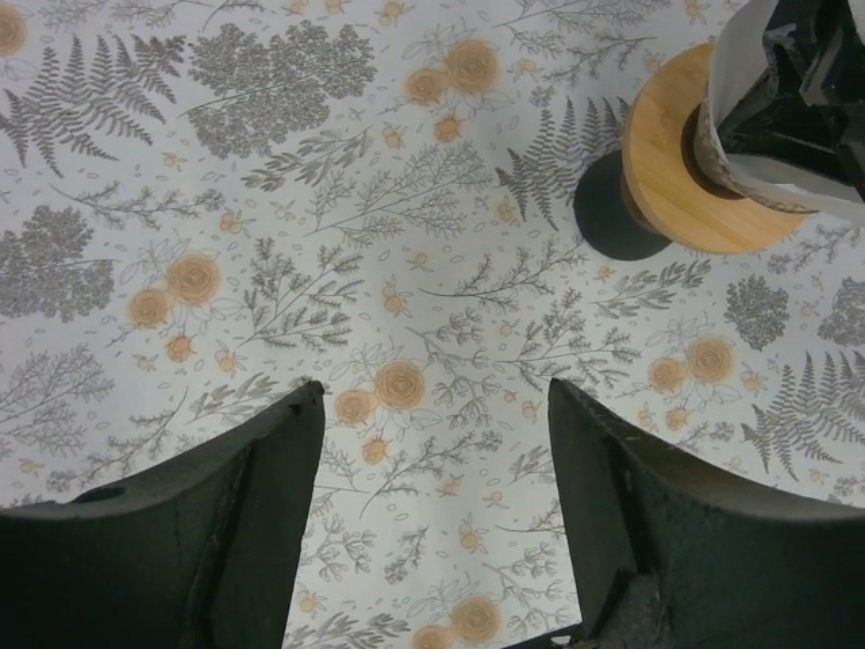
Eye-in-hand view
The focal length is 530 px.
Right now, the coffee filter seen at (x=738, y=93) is nine inches from the gripper tips.
